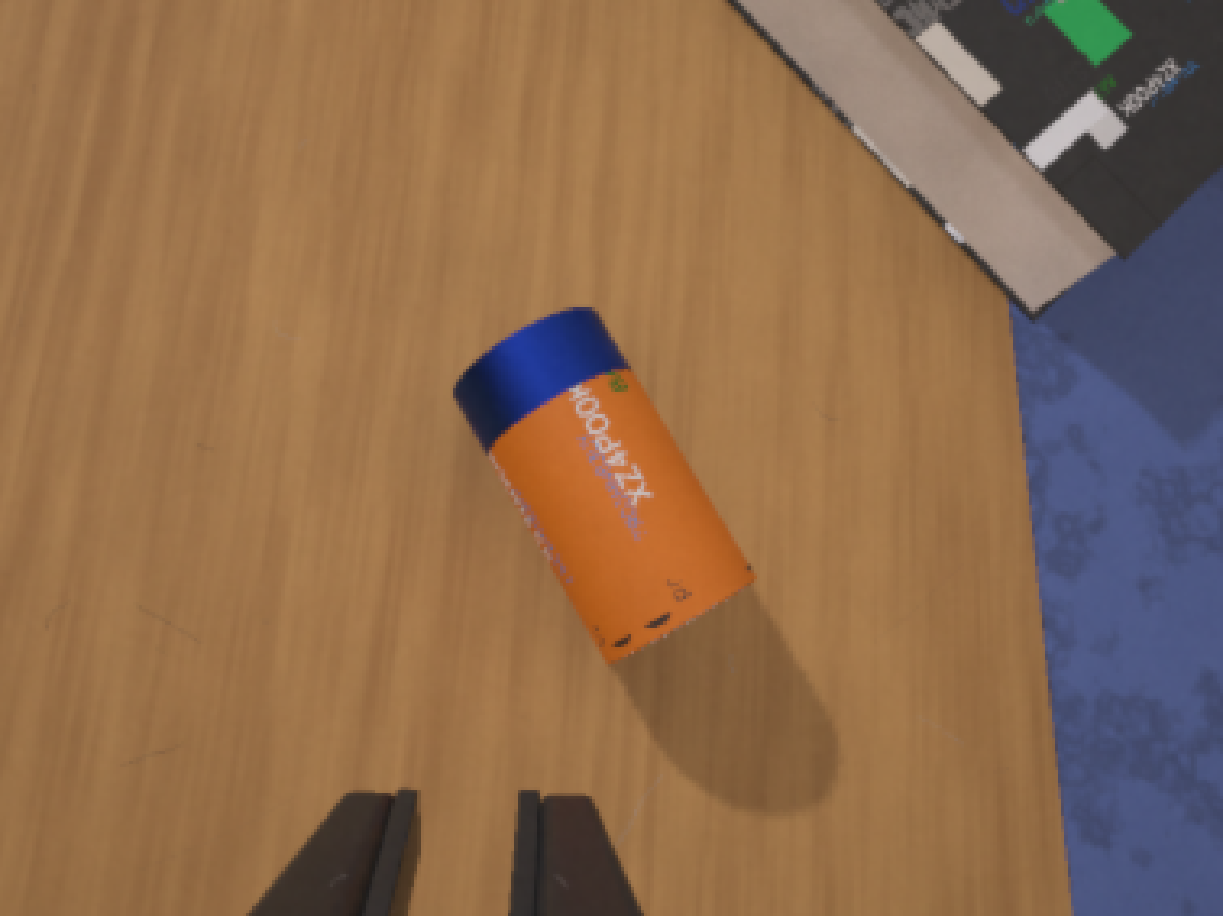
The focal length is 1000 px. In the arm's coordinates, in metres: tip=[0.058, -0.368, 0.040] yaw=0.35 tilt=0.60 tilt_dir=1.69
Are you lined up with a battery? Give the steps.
Battery: pixel (600, 480)
Where the gripper would land, going straight down: (439, 791)
Offset right in the picture ≈ 0.025 m
Offset up in the picture ≈ 0.055 m
Picture right, in the arm's axes = (cos(yaw), sin(yaw)) = (cos(0.35), sin(0.35)) = (0.939, 0.343)
Picture up, in the arm's axes = (-sin(yaw), cos(yaw)) = (-0.343, 0.939)
Move = offset right · picture right + offset up · picture up = 0.025 · (0.939, 0.343) + 0.055 · (-0.343, 0.939) = (0.005, 0.060) m
Goal = tip + move = (0.058, -0.368) + (0.005, 0.060) = (0.063, -0.308) m
Length of the move = √(0.005² + 0.060²) = 0.060 m
Lined up (within 0.02 m)? 0.060 ≥ 0.02, so no
